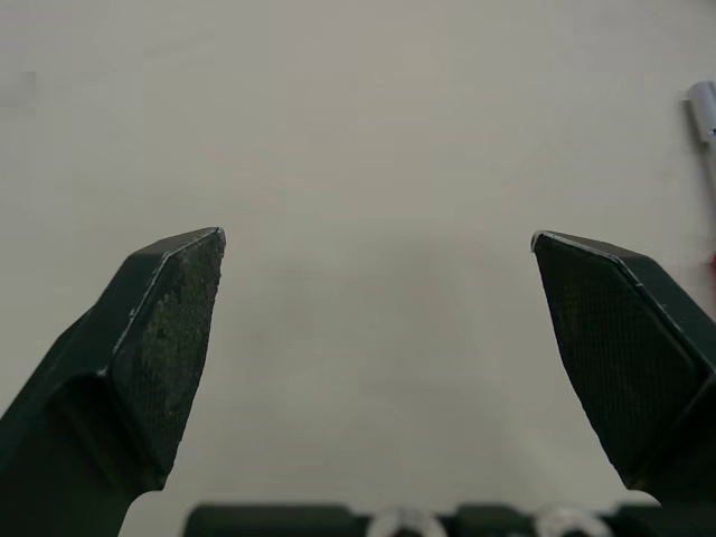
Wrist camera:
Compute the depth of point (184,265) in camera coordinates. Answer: Point (184,265) sits 2.9 inches from the camera.
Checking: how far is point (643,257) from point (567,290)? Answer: The straight-line distance between point (643,257) and point (567,290) is 0.6 inches.
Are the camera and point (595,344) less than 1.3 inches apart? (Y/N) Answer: N.
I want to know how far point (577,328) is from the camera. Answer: The distance between the lens and point (577,328) is 3.1 inches.
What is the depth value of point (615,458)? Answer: In camera coordinates, point (615,458) has a depth of 2.7 inches.
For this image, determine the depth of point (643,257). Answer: As far as I can tell, point (643,257) is 2.7 inches from the camera.
